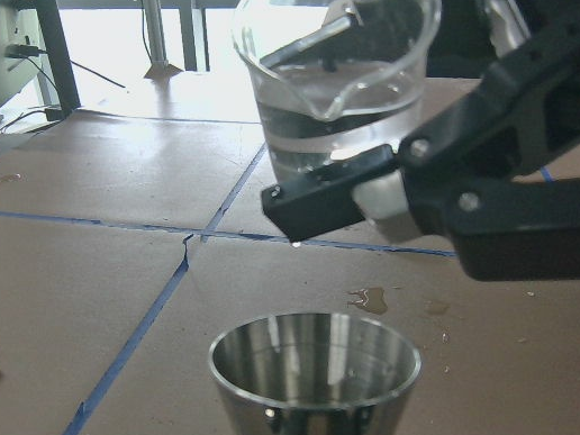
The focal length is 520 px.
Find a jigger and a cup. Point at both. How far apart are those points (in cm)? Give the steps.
Jigger: pixel (314, 386), depth ≈ 19.6 cm
Cup: pixel (334, 54), depth ≈ 14.1 cm
Difference in the image plane ≈ 10.3 cm
Depth difference = 19.6 − 14.1 = 5.5 cm
Straight-line distance = √(difference in the image plane² + depth difference²) = √(10.3² + 5.5²) = 11.7 cm
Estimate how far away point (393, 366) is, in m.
0.182
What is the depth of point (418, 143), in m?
0.124
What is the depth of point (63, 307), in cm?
46.9
